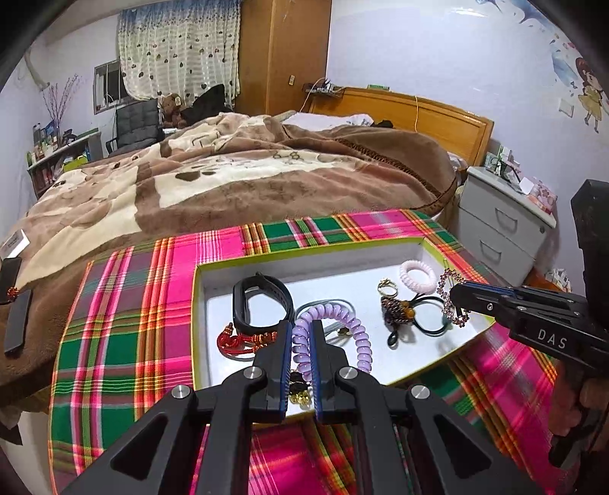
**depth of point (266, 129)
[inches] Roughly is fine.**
42

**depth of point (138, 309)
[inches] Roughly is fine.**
8

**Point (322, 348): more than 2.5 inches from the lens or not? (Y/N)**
Y

